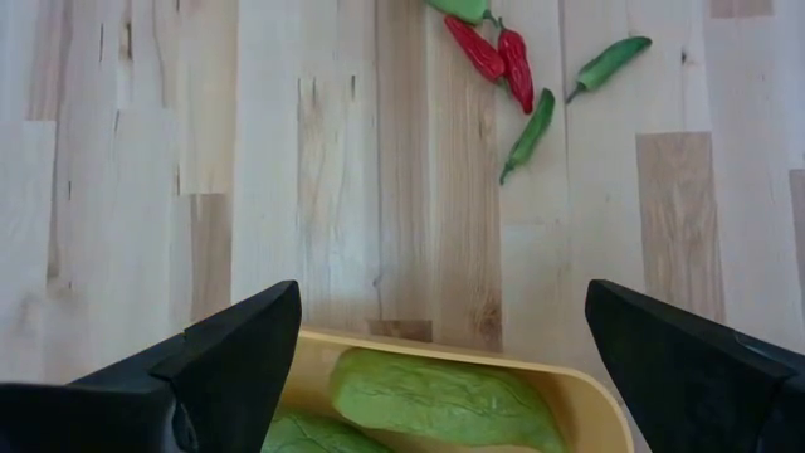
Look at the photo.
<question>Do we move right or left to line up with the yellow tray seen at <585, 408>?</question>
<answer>That's right.</answer>
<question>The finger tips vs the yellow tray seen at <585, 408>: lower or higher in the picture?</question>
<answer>The finger tips are higher in the picture.</answer>
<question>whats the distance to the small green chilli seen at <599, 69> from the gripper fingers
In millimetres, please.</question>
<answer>About 215mm straight-line.</answer>
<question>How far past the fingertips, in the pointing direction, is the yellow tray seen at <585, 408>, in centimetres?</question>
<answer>6cm along the approach axis.</answer>
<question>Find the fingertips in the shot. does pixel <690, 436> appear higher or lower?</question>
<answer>In the shot, pixel <690, 436> appears lower than the fingertips.</answer>
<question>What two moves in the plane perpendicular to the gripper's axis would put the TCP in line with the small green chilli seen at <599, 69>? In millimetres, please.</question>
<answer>It's 109mm to the right and 64mm up.</answer>
